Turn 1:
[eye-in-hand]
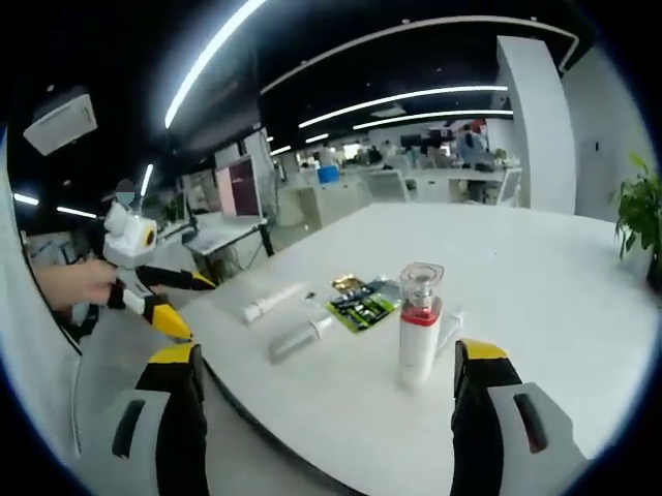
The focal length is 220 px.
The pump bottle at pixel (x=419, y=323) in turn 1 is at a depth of 18.7 cm.
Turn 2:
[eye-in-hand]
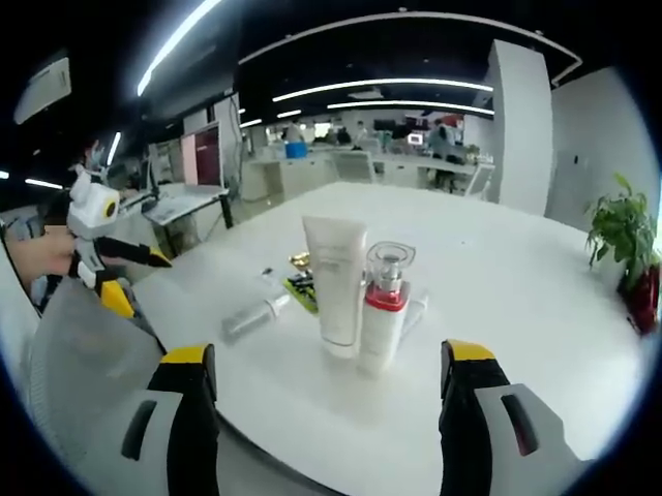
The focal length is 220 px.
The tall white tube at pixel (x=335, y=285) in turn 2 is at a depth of 21.5 cm.
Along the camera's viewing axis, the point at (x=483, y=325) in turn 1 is 28.0 cm out.
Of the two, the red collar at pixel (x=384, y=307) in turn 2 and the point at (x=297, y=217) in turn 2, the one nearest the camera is the red collar at pixel (x=384, y=307) in turn 2.
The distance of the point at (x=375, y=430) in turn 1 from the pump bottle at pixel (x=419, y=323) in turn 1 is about 14.3 cm.
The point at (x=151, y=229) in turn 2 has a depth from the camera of 142.4 cm.
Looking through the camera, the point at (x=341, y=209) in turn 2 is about 81.5 cm away.
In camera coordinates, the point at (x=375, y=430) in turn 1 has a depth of 18.4 cm.
